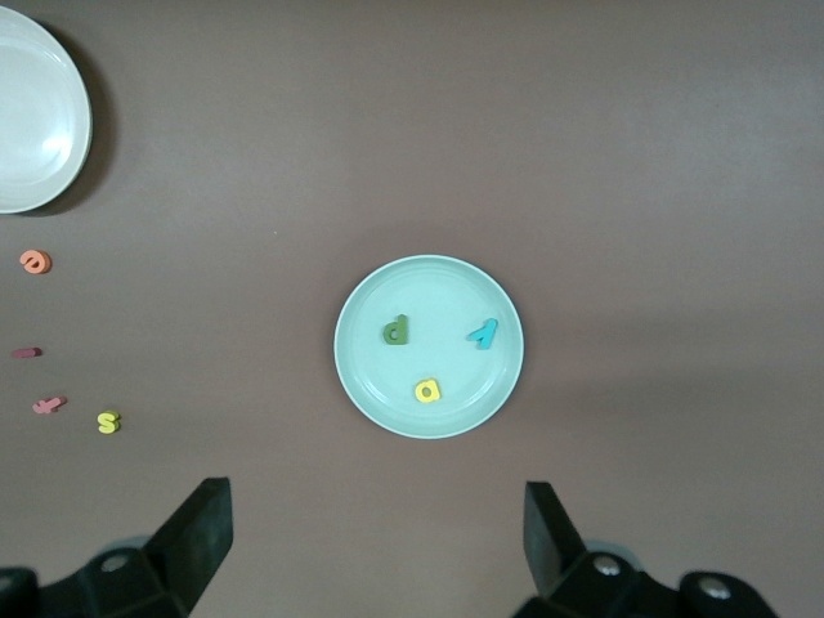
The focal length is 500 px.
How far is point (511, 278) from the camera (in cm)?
53.5
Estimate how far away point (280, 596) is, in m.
0.606
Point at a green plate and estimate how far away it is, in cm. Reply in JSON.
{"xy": [438, 290], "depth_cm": 53.4}
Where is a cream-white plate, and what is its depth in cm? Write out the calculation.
Pixel: (32, 111)
Edges: (46, 30), (46, 204)
Span in the image = 204 - 30 = 174 px
Physical span ≈ 16.9 cm
Depth = focal length · physical span / span in the image = 500 · 16.9 / 174 = 48.6 cm
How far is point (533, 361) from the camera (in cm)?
54.9
